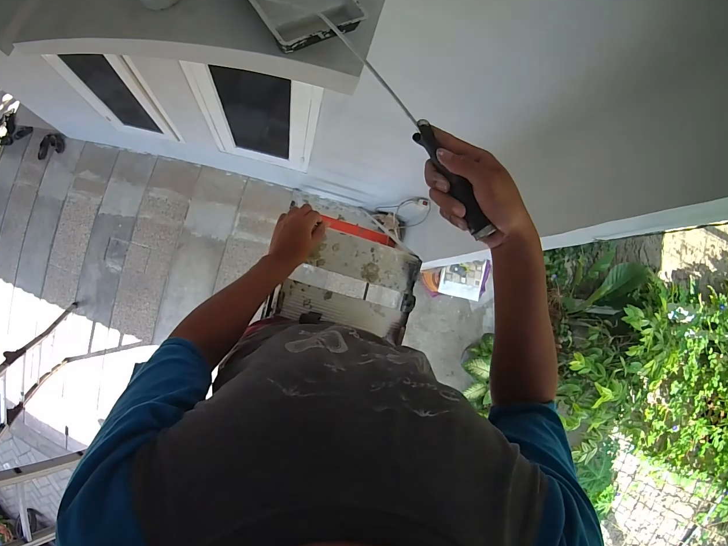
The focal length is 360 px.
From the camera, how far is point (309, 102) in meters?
1.358

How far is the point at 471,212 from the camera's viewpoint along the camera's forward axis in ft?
1.169

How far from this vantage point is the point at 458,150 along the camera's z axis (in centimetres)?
35.4

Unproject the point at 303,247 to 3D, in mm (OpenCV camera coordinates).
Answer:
(-111, -47, 650)

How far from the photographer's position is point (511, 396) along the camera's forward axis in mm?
433

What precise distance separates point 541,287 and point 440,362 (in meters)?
2.509

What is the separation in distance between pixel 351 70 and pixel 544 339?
0.494 metres

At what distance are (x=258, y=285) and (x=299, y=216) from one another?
0.162m

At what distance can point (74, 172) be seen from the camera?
2184 millimetres

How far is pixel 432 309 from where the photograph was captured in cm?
278.3

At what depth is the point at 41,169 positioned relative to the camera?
2.060 m

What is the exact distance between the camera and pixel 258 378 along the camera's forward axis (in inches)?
10.74

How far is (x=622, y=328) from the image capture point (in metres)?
1.950

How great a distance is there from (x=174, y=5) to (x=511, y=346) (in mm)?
771

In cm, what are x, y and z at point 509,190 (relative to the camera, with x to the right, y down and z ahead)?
(14.9, -8.2, 33.3)

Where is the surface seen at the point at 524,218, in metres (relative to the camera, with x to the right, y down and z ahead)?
(0.171, -0.056, 0.349)
